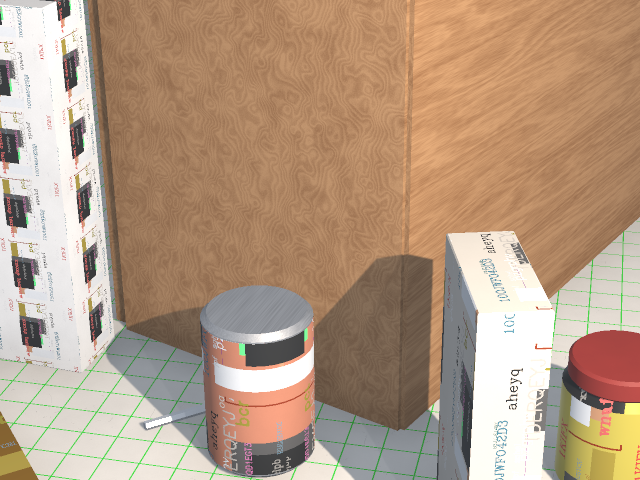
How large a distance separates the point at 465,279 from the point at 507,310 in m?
0.04

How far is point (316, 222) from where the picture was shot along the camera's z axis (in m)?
0.84

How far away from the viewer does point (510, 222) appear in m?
0.93

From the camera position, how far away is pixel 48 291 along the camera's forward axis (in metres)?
0.92

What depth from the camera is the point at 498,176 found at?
89.4 cm

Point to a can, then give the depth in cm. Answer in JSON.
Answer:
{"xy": [259, 380], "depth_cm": 78.1}

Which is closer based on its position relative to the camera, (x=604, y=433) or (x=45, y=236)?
(x=604, y=433)

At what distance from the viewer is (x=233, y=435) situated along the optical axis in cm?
80.3

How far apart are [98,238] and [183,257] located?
0.07 metres

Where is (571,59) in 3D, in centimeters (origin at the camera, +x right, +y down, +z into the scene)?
(19.6, -14.0, 95.4)

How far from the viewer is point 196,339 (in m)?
0.95

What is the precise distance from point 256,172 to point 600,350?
262mm

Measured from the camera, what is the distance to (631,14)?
103.9 cm

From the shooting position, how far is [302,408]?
80.7 centimetres

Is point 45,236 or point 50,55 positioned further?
point 45,236

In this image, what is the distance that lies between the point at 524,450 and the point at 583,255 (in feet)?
1.44

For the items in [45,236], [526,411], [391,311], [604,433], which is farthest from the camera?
[45,236]

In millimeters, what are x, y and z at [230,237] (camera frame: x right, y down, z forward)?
(-65, -2, 892)
